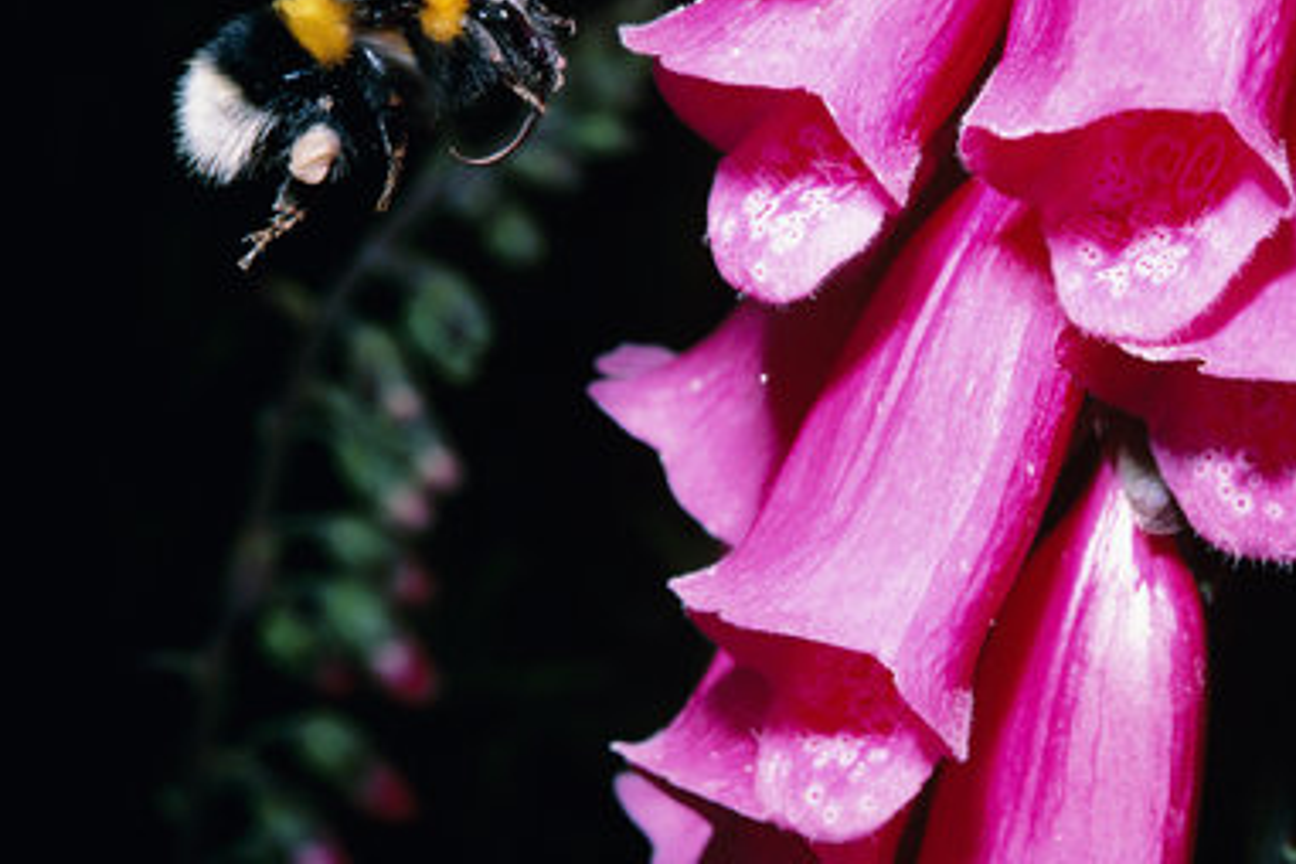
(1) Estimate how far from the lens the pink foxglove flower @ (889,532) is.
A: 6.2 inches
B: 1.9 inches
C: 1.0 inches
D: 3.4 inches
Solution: A: 6.2 inches
